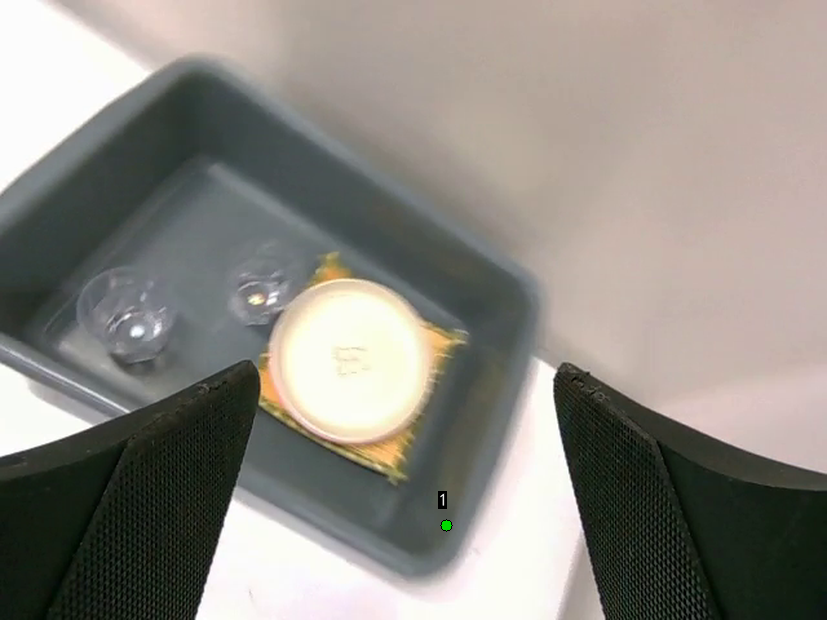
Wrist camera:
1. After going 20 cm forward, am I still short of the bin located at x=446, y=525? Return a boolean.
False
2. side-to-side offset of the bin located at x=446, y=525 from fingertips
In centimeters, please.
2.6 cm to the right
